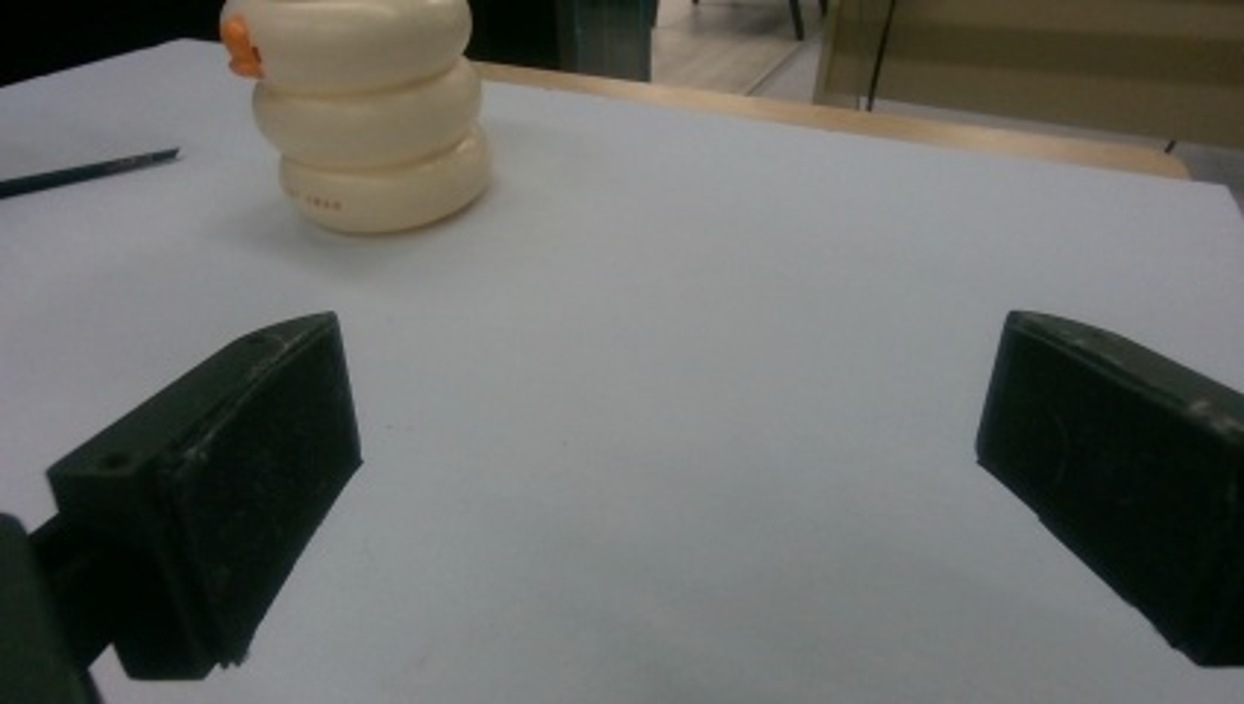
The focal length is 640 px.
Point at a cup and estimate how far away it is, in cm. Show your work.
Location: (371, 124)
Edges: (256, 117), (476, 117)
Span in the image = 476 - 256 = 220 px
Real span ≈ 9.3 cm
Depth = focal length × real span / span in the image = 640 × 9.3 / 220 = 27.1 cm
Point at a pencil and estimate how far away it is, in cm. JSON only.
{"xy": [92, 174], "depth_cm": 36.5}
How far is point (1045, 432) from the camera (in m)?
0.080
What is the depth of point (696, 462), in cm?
19.0
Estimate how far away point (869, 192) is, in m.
0.321
